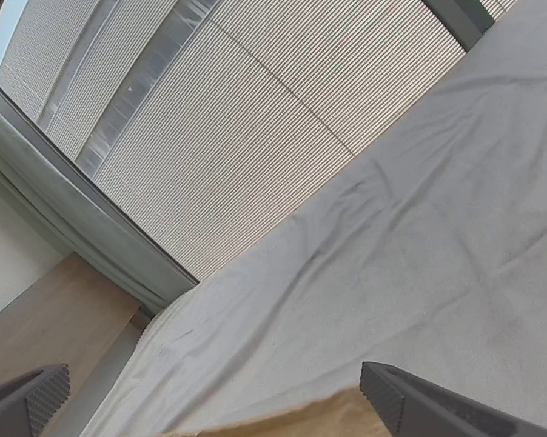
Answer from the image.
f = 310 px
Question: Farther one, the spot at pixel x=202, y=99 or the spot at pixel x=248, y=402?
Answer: the spot at pixel x=202, y=99

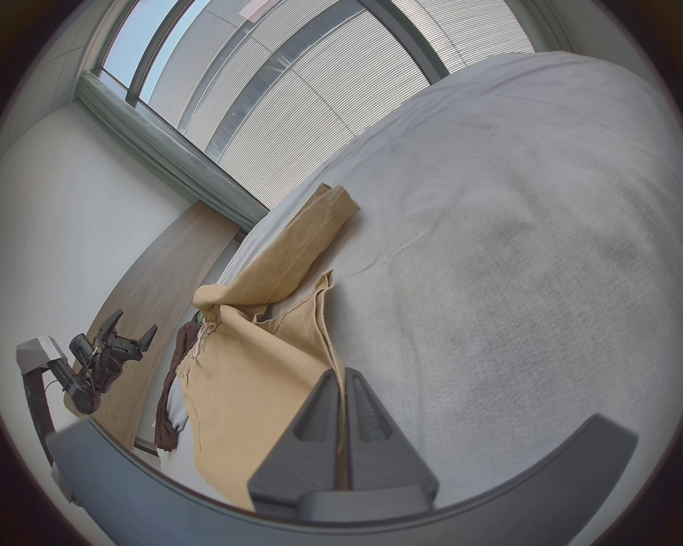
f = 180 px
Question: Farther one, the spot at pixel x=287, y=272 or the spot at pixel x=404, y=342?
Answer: the spot at pixel x=287, y=272

